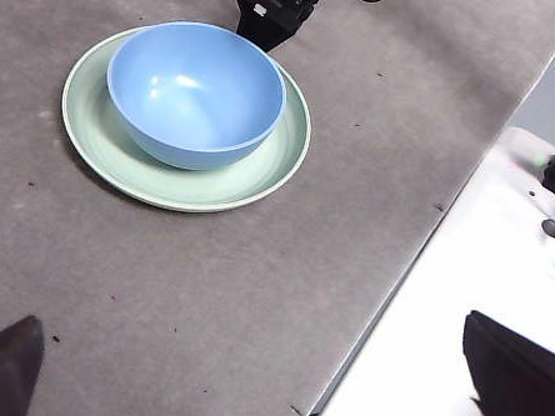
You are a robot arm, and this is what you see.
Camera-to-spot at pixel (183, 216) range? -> The spot at pixel (183, 216) has a depth from the camera of 42.4 centimeters.
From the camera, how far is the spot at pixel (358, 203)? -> The camera is separated from the spot at pixel (358, 203) by 47.5 centimeters.
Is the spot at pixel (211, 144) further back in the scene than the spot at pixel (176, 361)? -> yep
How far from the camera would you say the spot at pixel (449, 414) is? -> The camera's distance to the spot at pixel (449, 414) comes out to 39.3 centimeters.
